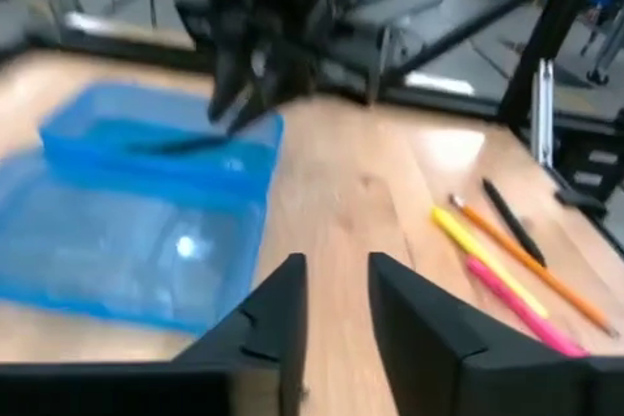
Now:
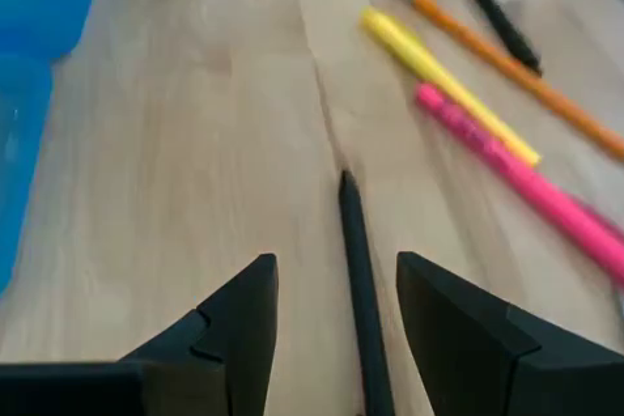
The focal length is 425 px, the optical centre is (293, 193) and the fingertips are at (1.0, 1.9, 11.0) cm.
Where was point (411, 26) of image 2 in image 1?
[462, 223]
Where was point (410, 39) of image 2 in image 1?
[462, 229]
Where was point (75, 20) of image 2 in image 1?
[268, 183]
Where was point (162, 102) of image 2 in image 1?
[315, 239]
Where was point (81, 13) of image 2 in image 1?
[267, 180]
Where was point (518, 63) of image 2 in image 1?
[531, 257]
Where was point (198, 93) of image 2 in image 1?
[335, 239]
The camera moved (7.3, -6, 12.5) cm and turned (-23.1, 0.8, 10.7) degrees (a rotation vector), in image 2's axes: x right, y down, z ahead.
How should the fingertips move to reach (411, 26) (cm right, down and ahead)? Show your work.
In image 1: (462, 223)
Lens distortion: small
Without the rotation = (462, 223) rotated by (23.1, -0.8, -10.7) degrees = (453, 13)
Shift in x = 453 - 411 = 42 px
Pixels from centre = 453 - 293 = 160 px
Depth = (focal length * move right - pixels from centre * move ahead) / shift = (425 * 7.3 - 160 * 12.5) / 42 = (3102.5 - 2000) / 42 = 1102.5 / 42 = 26.2 cm
Right of the camera = (x - centre x) * depth / focal length = (411 - 293) * 26.2 / 425 = 7.3 cm
Down from the camera = (y - centre y) * depth / focal length = (26 - 193) * 26.2 / 425 = -10.3 cm
Offset = (right, down, depth) - fingertips = (7.3, -10.3, 26.2) - (1.0, 1.9, 11.0) = (6.3, -12.2, 15.2) cm
Would the fingertips close on that exact spot? no
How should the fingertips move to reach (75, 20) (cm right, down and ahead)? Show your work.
In image 1: (268, 183)
Lens distortion: small
Without the rotation = (268, 183) rotated by (23.1, -0.8, -10.7) degrees = (241, 7)
Shift in x = 241 - 75 = 166 px
Pixels from centre = 241 - 293 = -52 px
Depth = (focal length * move right - pixels from centre * move ahead) / shift = (425 * 7.3 - (-52) * 12.5) / 166 = (3102.5 - (-650)) / 166 = 3752.5 / 166 = 22.6 cm
Right of the camera ~ -11.8 cm
Down from the camera ~ -9.3 cm
Offset = (right, down, depth) - fingertips = (-11.8, -9.3, 22.6) - (1.0, 1.9, 11.0) = (-12.8, -11.2, 11.6) cm
Would the fingertips close on that exact spot? no
